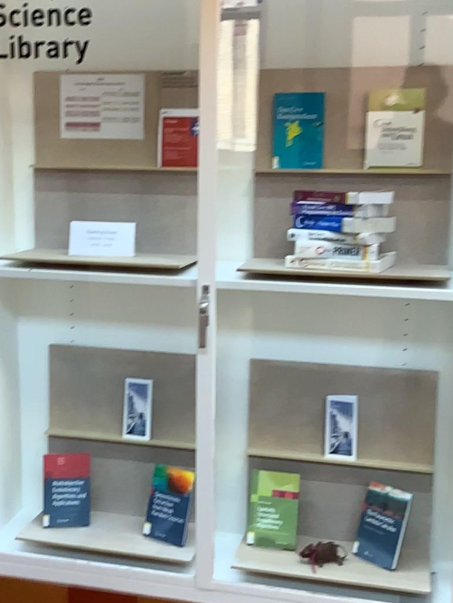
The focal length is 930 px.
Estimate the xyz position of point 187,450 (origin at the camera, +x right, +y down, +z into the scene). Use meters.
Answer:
(-0.14, 0.52, 3.23)

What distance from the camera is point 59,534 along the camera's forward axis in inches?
124

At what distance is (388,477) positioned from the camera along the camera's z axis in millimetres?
3102

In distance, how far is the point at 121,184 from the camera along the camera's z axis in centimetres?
311

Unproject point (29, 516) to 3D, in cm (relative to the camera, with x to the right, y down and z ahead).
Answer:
(-68, 74, 319)

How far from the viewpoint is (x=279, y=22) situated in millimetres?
2933

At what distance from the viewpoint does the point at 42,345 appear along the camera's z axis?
10.7 feet

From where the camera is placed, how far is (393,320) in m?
3.04

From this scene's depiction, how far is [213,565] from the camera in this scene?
3.07 metres

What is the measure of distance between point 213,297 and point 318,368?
1.37ft

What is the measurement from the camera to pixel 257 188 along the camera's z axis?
9.93 feet

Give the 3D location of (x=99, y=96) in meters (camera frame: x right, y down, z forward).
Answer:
(-0.42, -0.68, 3.08)

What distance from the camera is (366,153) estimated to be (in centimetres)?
289
